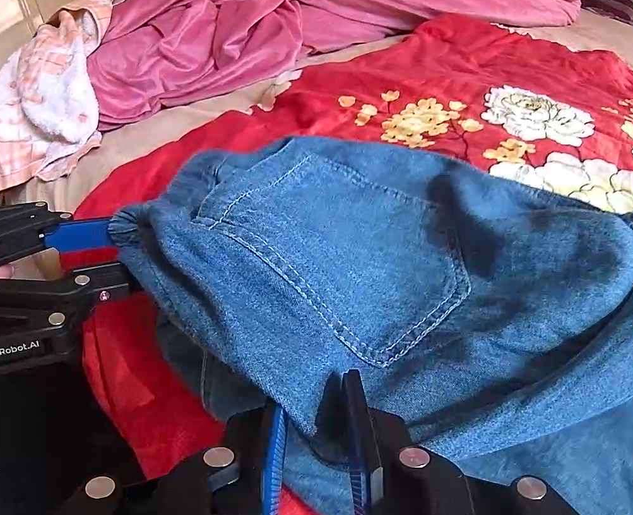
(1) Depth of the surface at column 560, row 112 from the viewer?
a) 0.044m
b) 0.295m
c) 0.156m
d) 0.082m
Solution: b
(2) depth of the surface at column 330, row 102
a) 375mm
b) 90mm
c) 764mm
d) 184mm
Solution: a
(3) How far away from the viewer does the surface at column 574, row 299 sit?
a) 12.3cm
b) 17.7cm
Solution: a
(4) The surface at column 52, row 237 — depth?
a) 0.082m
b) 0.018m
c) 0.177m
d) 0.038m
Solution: c
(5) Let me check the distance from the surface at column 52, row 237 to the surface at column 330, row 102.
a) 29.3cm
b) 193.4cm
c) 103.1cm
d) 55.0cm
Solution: a
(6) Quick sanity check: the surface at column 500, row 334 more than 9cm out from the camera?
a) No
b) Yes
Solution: b
